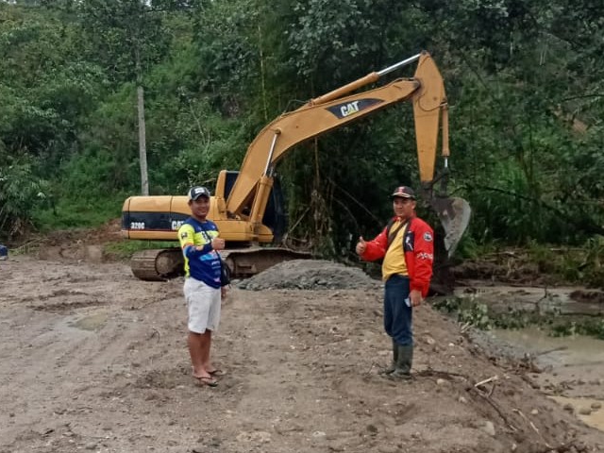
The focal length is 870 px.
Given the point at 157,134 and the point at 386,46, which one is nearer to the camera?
the point at 386,46

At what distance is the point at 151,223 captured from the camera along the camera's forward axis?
15.6m

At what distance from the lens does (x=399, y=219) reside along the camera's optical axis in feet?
25.0

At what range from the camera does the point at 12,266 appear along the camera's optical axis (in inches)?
772

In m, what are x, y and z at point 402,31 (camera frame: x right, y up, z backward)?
(1.94, 3.76, -16.79)

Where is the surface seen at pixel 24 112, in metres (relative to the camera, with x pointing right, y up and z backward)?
(-7.96, 3.26, -24.97)

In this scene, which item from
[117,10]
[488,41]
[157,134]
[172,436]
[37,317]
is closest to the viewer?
[172,436]

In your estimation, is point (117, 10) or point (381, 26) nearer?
point (381, 26)

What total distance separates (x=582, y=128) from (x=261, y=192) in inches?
583

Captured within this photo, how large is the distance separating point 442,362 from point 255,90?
1155 cm

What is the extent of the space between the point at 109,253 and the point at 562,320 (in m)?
11.9

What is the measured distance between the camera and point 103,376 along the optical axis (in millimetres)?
7855

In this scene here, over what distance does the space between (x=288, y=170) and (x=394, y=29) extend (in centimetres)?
372

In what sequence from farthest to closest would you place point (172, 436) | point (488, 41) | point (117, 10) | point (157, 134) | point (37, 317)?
point (157, 134)
point (117, 10)
point (488, 41)
point (37, 317)
point (172, 436)

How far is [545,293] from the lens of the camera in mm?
16537

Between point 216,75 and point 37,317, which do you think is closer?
point 37,317

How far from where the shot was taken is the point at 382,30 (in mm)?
16325

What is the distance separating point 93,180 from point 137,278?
13382mm

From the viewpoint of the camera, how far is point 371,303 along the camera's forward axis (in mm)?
11795

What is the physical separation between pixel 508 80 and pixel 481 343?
303 inches

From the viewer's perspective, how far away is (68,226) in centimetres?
2569

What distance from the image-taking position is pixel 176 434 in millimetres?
6127

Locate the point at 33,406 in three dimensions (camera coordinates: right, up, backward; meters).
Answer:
(-2.12, -1.42, -6.89)
